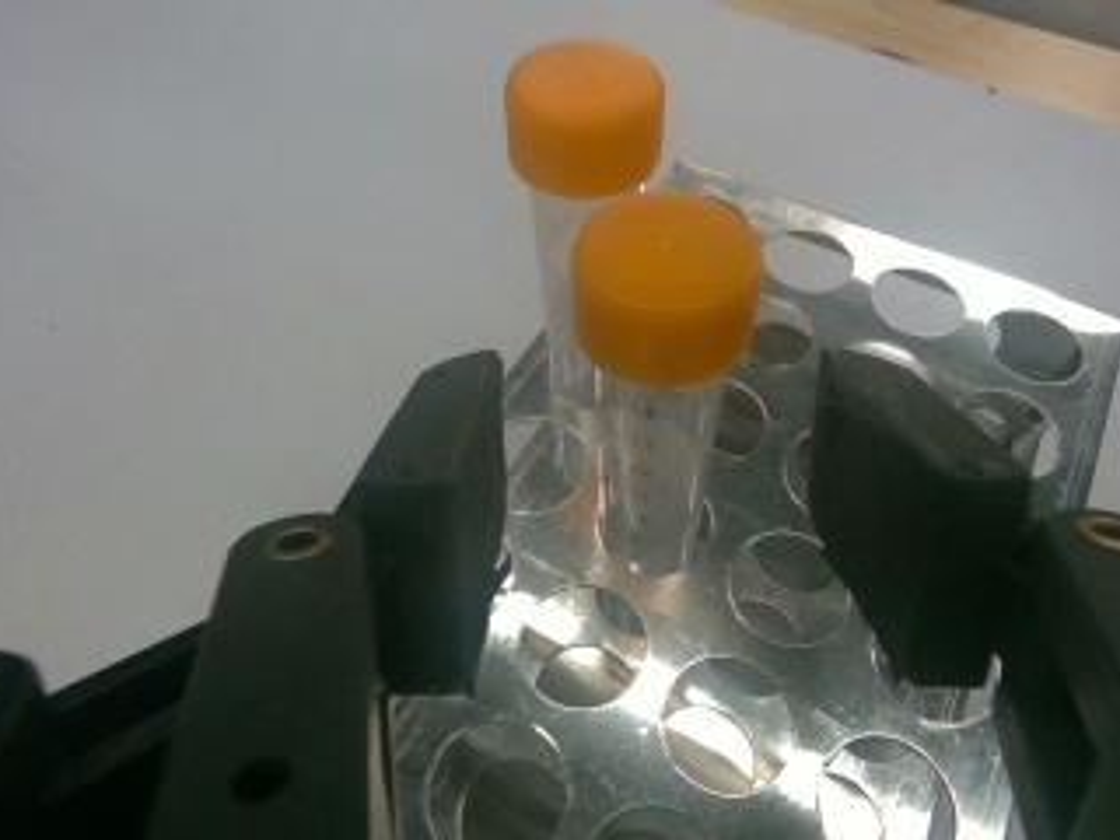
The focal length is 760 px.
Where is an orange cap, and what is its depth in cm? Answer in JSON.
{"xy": [586, 96], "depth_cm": 9.4}
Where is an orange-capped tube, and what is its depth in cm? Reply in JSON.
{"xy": [670, 267], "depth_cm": 7.8}
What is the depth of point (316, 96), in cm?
30.8
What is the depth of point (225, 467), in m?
0.212
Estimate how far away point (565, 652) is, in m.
0.113
